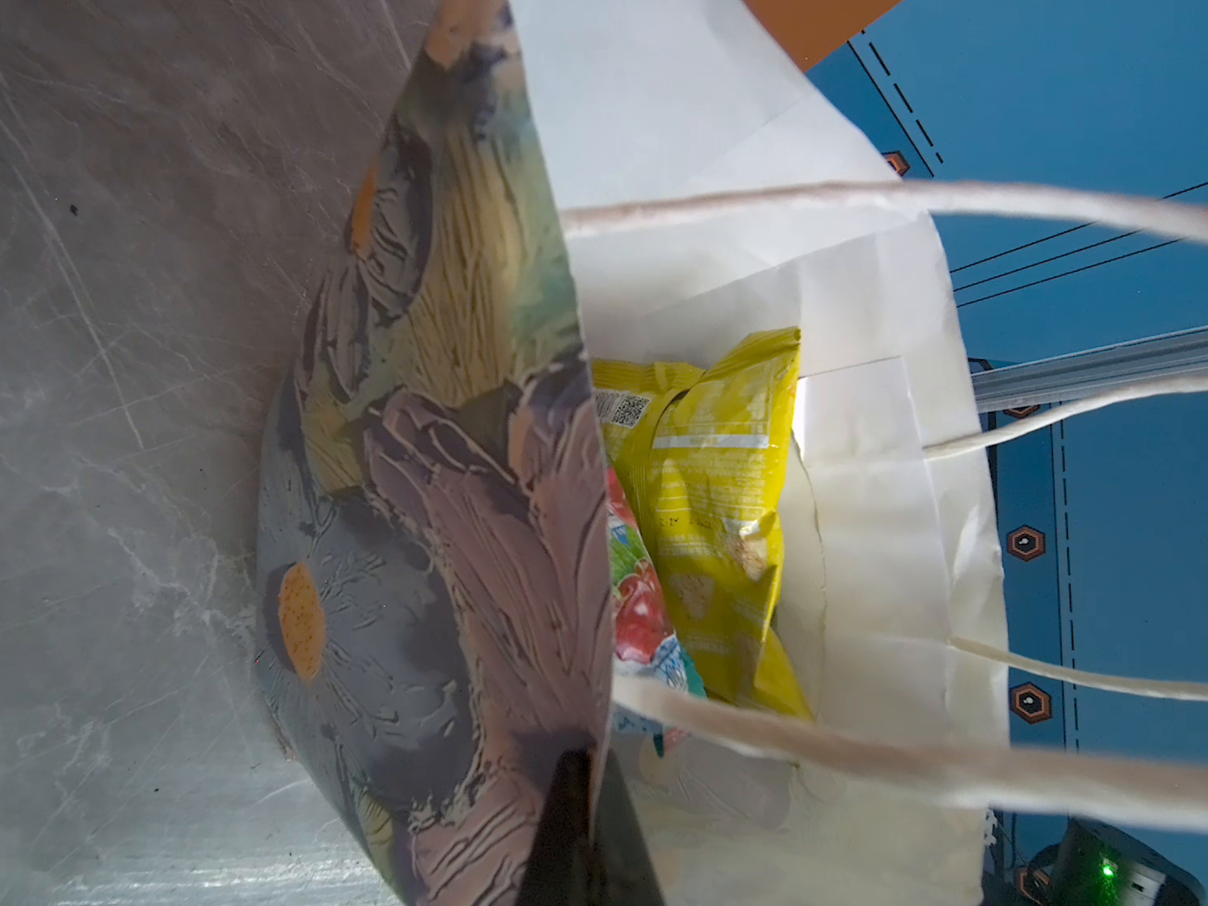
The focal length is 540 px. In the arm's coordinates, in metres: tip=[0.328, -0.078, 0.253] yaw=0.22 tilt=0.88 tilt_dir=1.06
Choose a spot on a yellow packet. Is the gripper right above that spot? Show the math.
Yellow packet: pixel (696, 430)
Going straight down, the gripper lands at: (301, 635)
Error right in the image: about 0.095 m
Error up in the image: about 0.082 m
Image right, in the arm's axes = (cos(yaw), sin(yaw)) = (cos(0.22), sin(0.22)) = (0.976, 0.218)
Image up, in the arm's axes = (-sin(yaw), cos(yaw)) = (-0.218, 0.976)
Move = error right * image right + error up * image up = 0.095 * (0.976, 0.218) + 0.082 * (-0.218, 0.976) = (0.075, 0.101) m
New position = tip + move = (0.328, -0.078) + (0.075, 0.101) = (0.403, 0.023) m
Length of the move = sqrt(0.075^2 + 0.101^2) = 0.126 m
Lined up (within 0.02 m)? 0.126 >= 0.02, so no
